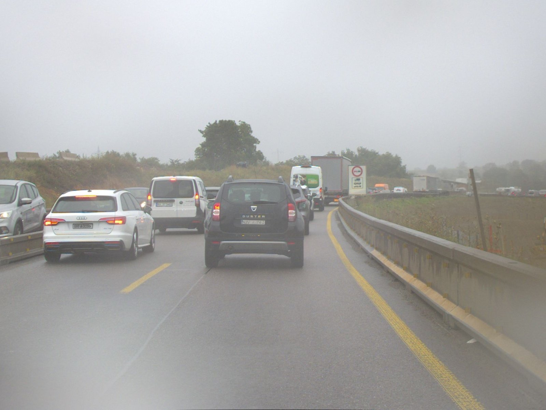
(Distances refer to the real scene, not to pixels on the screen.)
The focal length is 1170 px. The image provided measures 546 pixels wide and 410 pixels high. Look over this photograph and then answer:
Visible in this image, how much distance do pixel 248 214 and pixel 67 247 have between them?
3902 millimetres

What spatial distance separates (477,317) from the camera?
11.1 m

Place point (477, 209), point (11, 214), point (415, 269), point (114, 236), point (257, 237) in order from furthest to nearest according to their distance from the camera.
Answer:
1. point (11, 214)
2. point (114, 236)
3. point (257, 237)
4. point (415, 269)
5. point (477, 209)

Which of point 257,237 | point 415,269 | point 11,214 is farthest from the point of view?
point 11,214

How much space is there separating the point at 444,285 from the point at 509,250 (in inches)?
35.4

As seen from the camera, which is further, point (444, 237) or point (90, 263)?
point (90, 263)

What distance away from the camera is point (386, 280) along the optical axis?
46.9 feet

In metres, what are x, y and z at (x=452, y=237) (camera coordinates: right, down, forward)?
(2.18, 0.40, 14.25)

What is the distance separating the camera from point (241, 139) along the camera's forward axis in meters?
20.4

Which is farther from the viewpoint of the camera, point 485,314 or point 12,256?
point 12,256

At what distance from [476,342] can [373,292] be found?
3.44 metres

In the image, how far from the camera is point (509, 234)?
14.1m

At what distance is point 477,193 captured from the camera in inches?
559

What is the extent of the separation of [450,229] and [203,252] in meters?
7.12

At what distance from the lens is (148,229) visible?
23.5 meters

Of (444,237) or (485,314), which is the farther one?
(444,237)

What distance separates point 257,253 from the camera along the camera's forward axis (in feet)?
67.2

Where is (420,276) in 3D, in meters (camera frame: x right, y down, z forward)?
(1.93, 0.93, 15.33)

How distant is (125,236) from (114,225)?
0.30 meters

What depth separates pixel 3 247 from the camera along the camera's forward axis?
2185cm

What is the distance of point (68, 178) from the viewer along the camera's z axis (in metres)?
22.0

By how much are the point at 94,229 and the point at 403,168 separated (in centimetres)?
922

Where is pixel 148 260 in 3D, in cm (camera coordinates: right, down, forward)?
(-241, 106, 2260)
